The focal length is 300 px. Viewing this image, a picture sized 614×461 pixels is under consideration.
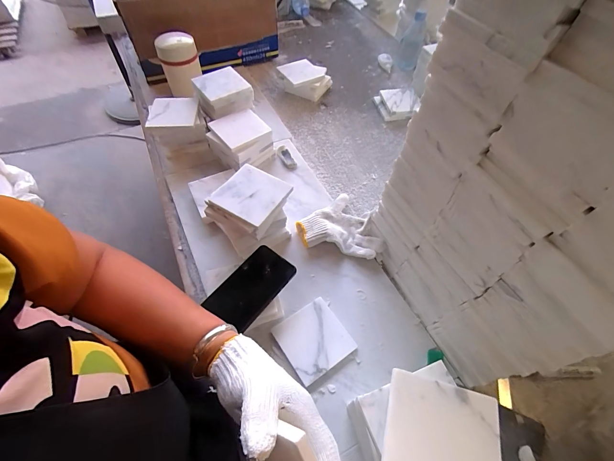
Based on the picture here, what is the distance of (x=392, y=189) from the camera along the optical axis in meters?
0.467

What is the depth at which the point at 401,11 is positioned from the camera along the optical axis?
3.503 ft

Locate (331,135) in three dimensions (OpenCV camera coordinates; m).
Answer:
(0.062, -0.246, 0.783)

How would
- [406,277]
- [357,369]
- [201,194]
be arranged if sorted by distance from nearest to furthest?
[357,369] < [406,277] < [201,194]

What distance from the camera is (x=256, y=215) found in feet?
1.545

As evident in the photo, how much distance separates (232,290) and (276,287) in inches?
2.73

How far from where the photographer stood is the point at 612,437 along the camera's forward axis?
384mm

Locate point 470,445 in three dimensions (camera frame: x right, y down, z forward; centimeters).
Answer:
(14.8, 19.5, 27.4)

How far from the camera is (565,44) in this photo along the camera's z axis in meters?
0.220

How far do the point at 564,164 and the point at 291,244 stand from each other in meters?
0.424

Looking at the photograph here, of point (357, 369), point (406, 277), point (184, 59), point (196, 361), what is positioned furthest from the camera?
point (184, 59)

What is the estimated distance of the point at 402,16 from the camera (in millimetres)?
1068

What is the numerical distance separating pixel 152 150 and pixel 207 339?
591mm

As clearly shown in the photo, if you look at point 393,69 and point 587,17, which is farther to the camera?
point 393,69

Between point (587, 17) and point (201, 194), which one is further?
point (201, 194)

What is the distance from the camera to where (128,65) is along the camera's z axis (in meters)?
0.951

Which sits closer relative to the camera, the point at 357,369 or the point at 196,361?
the point at 196,361

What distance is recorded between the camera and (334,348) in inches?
18.68

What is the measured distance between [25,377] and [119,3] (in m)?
0.877

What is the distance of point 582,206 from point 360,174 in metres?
0.494

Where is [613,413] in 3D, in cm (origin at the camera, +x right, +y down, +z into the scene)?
(41.4, 24.7, 40.8)

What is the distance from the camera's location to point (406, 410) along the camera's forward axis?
28.8cm

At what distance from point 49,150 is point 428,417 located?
8.243 ft
